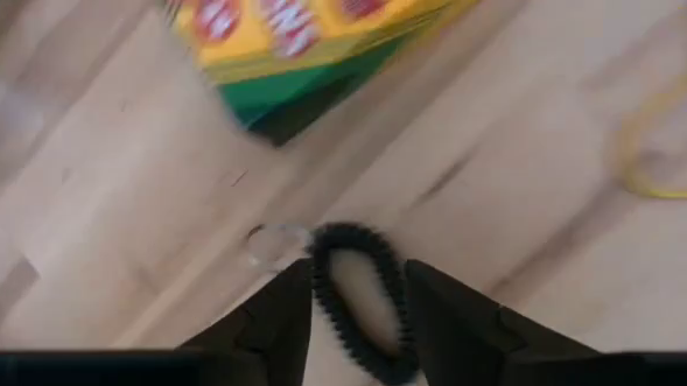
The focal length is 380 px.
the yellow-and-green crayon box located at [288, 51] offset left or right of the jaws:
left: 2.1 cm
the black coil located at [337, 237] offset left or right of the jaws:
left: 0.6 cm
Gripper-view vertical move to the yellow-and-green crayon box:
up
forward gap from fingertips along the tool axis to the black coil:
2.9 cm
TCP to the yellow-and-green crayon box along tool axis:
2.5 cm
